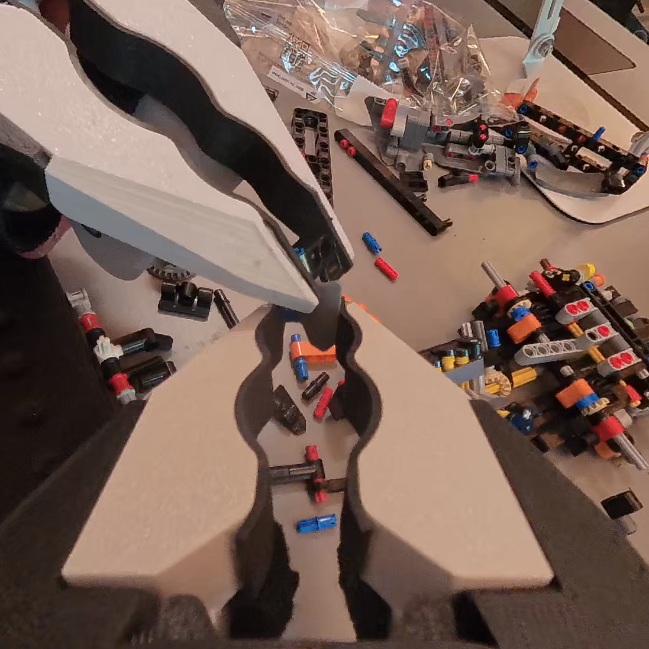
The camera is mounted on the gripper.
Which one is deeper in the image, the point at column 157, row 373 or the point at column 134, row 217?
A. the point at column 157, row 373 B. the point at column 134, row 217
A
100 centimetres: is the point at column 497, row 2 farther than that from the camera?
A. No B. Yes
A
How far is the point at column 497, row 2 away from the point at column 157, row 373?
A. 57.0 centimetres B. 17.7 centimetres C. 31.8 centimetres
A
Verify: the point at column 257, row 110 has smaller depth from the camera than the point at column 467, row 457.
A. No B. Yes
A
